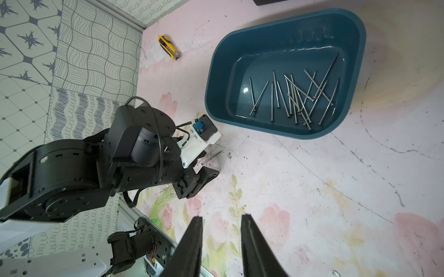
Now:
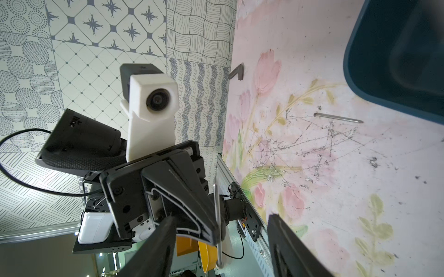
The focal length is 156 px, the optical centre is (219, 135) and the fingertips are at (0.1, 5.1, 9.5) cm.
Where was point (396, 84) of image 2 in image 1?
[229, 114]
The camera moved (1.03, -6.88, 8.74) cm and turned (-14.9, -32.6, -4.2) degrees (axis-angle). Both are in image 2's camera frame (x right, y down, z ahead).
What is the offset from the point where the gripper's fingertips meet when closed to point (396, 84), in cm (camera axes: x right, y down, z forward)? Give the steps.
In image 1: (229, 114)
Lens distortion: small
With the camera's turn undone = (229, 114) rotated by (14.9, 32.6, 4.2) degrees = (344, 63)
Shift in x = 344 − 396 = -52 px
Pixels from centre = 344 − 219 = 125 px
Depth = (focal length × move right − pixels from centre × move ahead) ÷ shift = (156 × 1.03 − 125 × 8.74) ÷ (-52) = (160.68 − 1092.5) ÷ (-52) = -931.82 ÷ (-52) = 17.9 cm
Right of the camera ≈ 20.4 cm
Down from the camera ≈ -5.4 cm
Offset = (right, down, depth) − fingertips = (20.4, -5.4, 17.9) − (0.1, 5.1, 9.5) = (20.3, -10.5, 8.4) cm
Between the fingers? no
